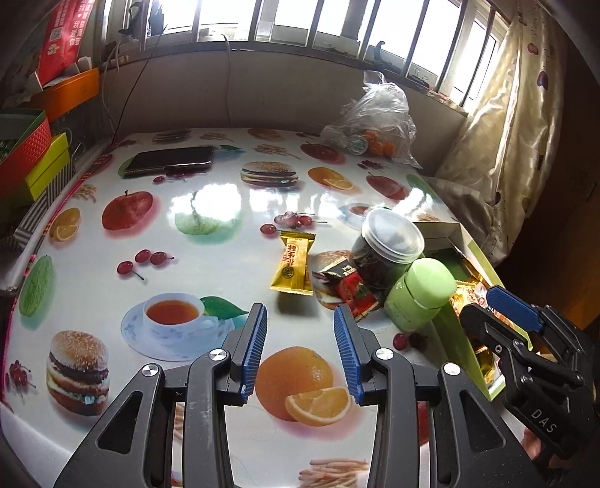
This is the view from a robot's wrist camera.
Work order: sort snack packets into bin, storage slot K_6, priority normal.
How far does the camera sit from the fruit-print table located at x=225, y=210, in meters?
Along the camera's viewing axis, the fruit-print table located at x=225, y=210 is 0.281 m out.
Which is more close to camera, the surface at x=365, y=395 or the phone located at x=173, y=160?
Of the surface at x=365, y=395 and the phone located at x=173, y=160, the shallower in depth is the surface at x=365, y=395.
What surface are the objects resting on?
A table with a food-print cover
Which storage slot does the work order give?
Slot K_6
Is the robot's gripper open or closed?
The gripper is open, with its two jaws apart.
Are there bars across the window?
Yes, the window has bars across it.
